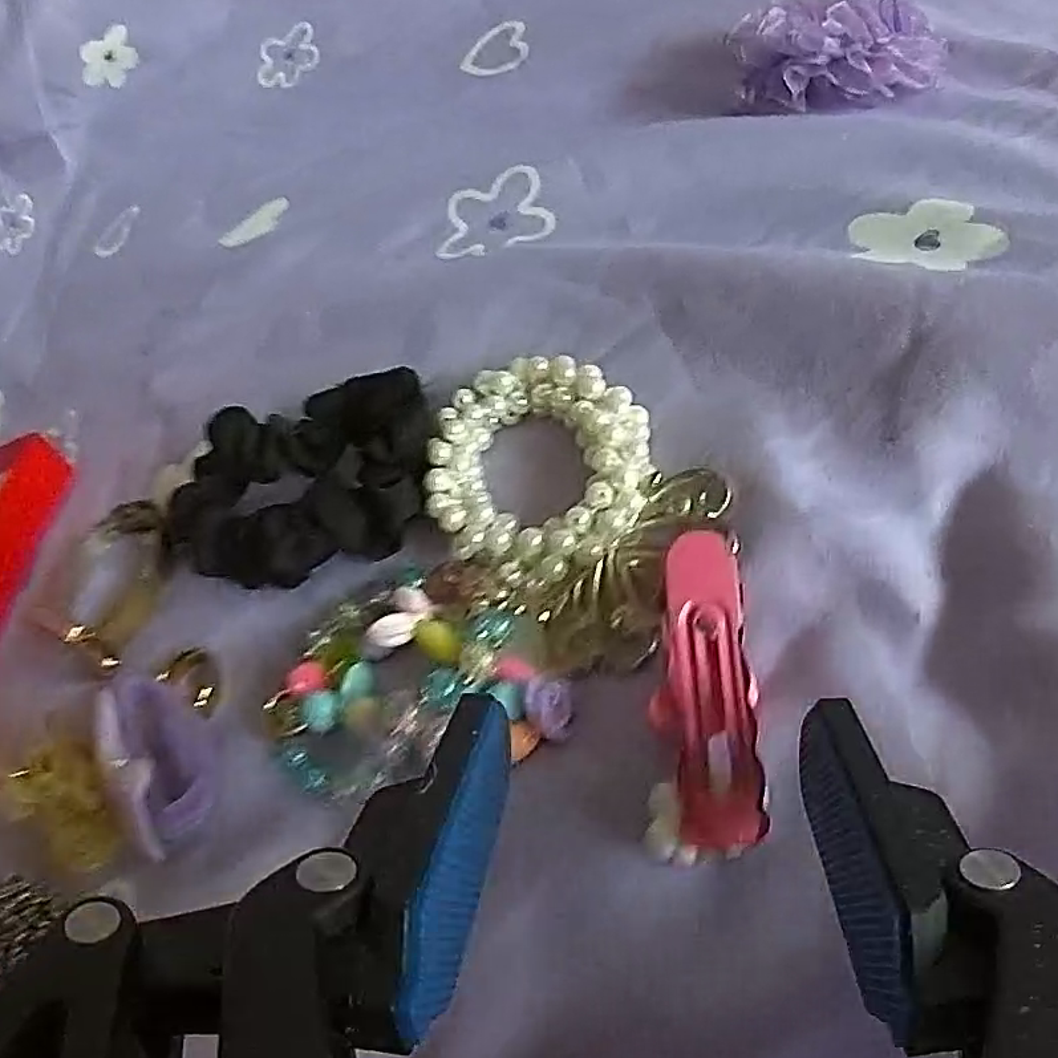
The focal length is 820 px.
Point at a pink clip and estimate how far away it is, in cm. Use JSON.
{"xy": [706, 698], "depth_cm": 13.8}
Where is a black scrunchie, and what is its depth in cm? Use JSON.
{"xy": [360, 441], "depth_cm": 19.5}
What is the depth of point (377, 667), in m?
0.174
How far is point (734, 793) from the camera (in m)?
0.129
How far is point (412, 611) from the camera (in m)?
0.175
